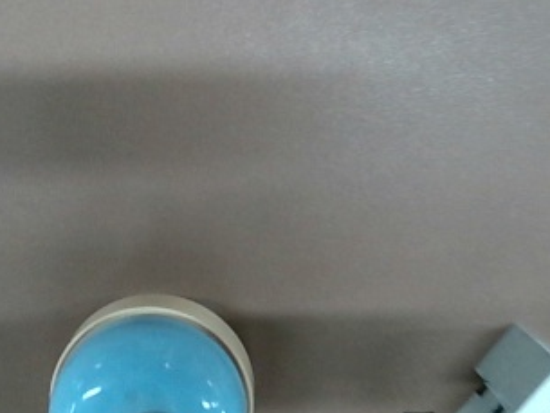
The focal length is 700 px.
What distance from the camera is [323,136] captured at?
0.707 ft

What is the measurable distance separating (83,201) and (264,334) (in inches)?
2.81

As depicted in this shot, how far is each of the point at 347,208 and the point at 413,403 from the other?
68 mm

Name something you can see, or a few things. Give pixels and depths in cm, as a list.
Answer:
- bell [152, 403]: 19.2 cm

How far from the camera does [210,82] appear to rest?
0.212 metres

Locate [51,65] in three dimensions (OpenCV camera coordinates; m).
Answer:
(-0.069, -0.043, 0.209)

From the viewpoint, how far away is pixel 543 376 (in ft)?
0.648

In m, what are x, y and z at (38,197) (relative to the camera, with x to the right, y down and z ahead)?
(-0.074, -0.003, 0.216)

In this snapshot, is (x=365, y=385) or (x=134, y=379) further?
(x=365, y=385)

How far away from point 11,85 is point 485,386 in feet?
0.580

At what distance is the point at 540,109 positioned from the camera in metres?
0.216

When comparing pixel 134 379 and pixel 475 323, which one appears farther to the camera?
pixel 475 323

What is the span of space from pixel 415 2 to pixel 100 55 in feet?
0.318

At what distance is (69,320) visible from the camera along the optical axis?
224 millimetres

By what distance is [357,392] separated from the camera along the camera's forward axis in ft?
0.755

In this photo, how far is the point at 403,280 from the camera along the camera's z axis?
0.735 ft

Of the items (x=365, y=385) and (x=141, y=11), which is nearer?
(x=141, y=11)

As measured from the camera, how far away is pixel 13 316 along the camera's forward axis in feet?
0.729
